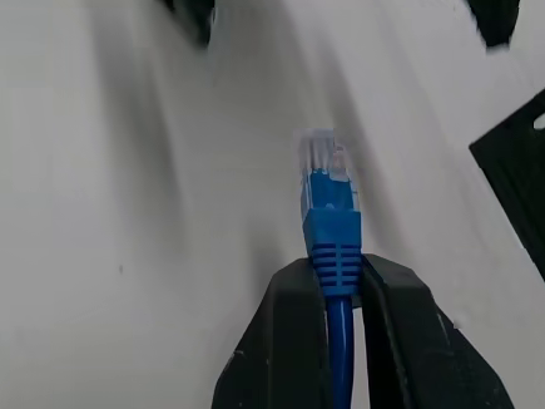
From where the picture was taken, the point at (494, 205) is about 8.9 in away.
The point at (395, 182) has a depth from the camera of 8.1 in.
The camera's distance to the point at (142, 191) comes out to 6.0 in.
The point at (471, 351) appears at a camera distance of 2.6 in.
